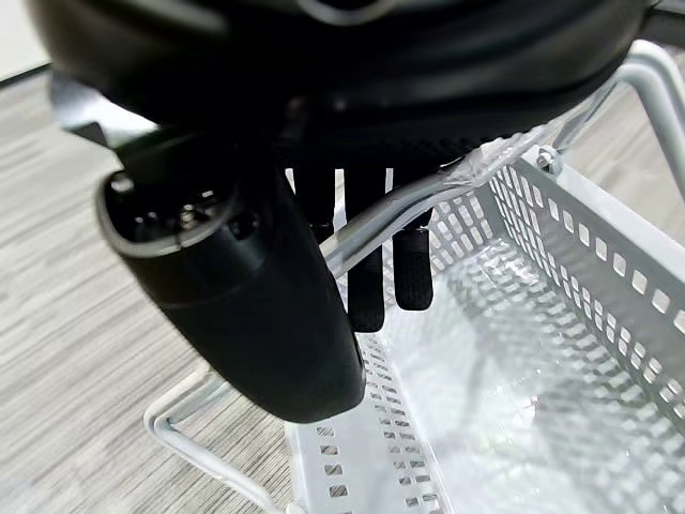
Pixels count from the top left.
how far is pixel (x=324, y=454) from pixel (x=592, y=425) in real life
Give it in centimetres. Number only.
22.4
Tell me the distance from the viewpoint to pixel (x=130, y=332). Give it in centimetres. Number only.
73.5
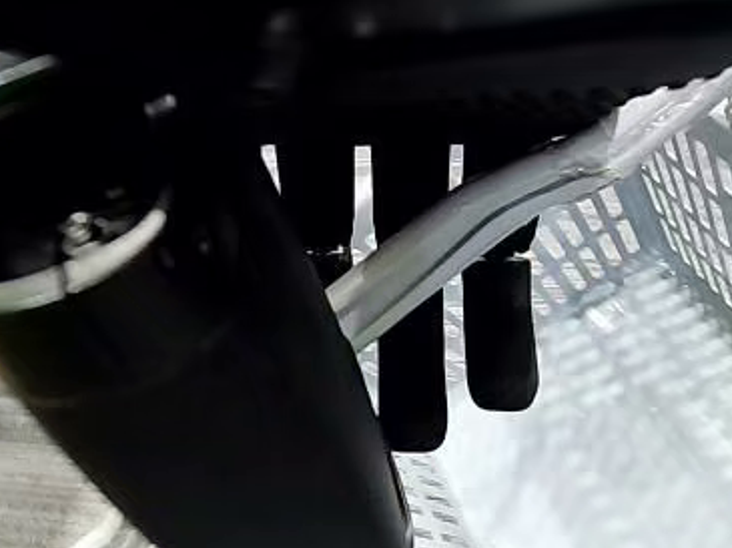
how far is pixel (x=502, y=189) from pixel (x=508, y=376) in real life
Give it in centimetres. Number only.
5.0
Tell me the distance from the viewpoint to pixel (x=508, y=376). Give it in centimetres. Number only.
12.8
